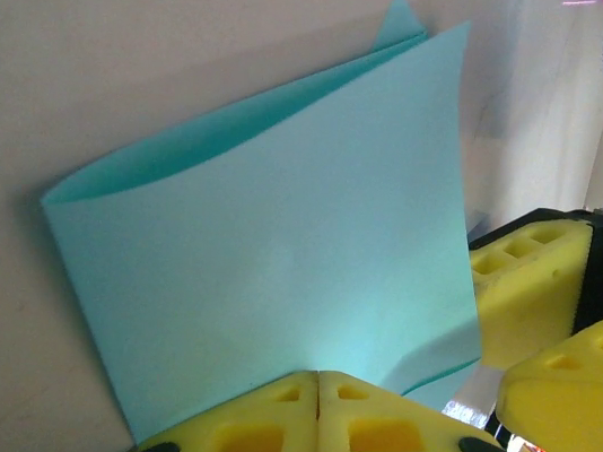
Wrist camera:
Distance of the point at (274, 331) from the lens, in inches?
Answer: The point at (274, 331) sits about 3.3 inches away.
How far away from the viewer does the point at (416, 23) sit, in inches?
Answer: Close to 3.8 inches.
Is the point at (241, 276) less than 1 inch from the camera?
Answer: No
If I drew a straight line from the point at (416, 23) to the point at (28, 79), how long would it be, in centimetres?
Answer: About 8.0 centimetres, straight-line.
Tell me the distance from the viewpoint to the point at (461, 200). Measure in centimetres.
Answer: 12.3 centimetres from the camera.
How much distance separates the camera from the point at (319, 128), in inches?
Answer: 3.1 inches from the camera.
